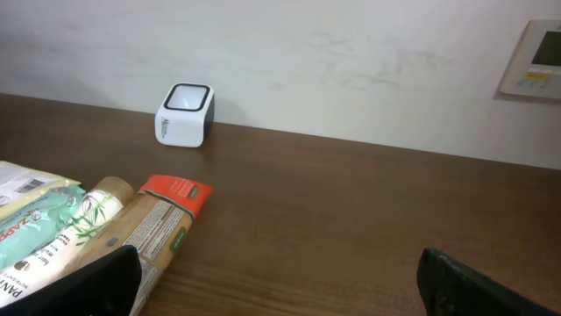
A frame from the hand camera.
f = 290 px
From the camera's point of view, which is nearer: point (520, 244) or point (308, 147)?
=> point (520, 244)
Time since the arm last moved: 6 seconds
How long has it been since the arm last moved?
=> It has been 6 seconds since the arm last moved.
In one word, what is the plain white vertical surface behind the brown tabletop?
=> Wall
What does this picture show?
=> A dark brown wooden surface against a white wall, with several packages on the left, a small white device at the back and black gripper fingers at the lower edges.
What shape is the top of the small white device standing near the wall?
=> A rounded square
